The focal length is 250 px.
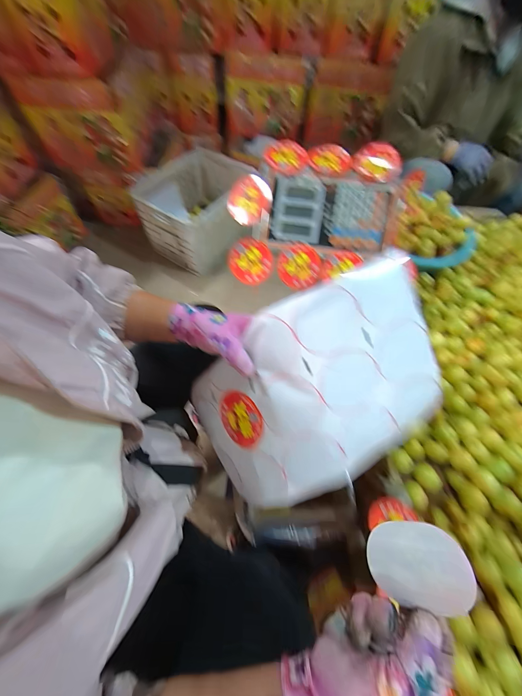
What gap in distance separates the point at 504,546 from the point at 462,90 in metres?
1.211

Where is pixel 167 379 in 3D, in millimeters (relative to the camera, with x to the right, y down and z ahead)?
(-173, 58, 460)

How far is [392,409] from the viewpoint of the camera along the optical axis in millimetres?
322

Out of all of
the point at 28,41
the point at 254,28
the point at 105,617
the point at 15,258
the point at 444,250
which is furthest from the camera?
the point at 254,28

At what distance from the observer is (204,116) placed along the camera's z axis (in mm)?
1260

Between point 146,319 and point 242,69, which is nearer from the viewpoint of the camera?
point 146,319

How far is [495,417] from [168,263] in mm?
1289

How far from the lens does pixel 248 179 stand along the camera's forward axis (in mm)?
443

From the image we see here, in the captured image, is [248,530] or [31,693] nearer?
[31,693]

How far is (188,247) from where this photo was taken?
1.064m

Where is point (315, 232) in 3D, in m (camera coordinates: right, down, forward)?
(0.095, -0.202, 0.436)

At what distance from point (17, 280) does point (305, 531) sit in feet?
1.666

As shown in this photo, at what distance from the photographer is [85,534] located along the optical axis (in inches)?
6.82

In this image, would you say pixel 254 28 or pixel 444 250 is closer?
pixel 444 250

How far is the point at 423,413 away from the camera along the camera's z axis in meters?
0.331

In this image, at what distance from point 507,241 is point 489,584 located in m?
0.791

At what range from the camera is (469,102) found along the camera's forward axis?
0.812 m

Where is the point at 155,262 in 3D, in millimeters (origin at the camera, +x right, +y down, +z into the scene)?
(-529, -425, 1248)

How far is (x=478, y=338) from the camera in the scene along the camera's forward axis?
0.530 m

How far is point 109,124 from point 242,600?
146.7cm

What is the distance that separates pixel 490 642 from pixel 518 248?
838mm

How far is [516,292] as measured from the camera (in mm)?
574

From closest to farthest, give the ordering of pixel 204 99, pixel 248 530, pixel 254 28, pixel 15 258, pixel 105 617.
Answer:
pixel 105 617, pixel 15 258, pixel 248 530, pixel 254 28, pixel 204 99
